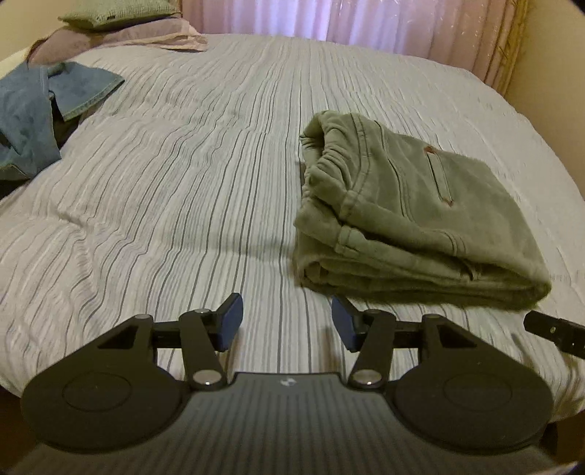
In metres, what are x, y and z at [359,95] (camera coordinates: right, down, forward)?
(0.159, -0.325, 0.536)

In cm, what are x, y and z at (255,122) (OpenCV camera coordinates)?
(-5.5, -19.2, 41.1)

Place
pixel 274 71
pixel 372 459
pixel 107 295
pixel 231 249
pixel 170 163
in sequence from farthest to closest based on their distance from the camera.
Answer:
pixel 274 71 > pixel 170 163 > pixel 231 249 > pixel 107 295 > pixel 372 459

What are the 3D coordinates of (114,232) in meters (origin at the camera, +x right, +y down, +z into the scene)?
(-0.176, -0.009, 0.235)

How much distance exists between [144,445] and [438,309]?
0.763 ft

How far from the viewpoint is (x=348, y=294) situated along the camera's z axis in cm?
21.8

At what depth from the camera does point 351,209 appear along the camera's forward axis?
0.192 metres

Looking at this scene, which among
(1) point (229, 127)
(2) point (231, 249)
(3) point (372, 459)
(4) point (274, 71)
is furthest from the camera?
(4) point (274, 71)

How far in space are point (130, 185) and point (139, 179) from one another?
1.3 cm

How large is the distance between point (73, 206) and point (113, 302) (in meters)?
0.154

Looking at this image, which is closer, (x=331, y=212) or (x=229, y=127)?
(x=331, y=212)

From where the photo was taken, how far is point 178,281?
208mm

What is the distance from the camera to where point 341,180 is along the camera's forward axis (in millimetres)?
211

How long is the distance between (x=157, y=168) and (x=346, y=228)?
238 mm

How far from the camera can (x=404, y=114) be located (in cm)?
49.5

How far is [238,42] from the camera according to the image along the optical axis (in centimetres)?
82.4

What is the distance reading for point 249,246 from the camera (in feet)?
0.790

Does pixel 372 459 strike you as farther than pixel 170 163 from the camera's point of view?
No

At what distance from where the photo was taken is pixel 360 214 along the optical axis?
191mm

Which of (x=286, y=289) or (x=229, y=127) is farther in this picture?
(x=229, y=127)

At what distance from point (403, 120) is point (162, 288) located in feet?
1.691

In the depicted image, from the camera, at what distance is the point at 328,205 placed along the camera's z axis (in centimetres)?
20.3

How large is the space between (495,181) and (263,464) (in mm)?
389
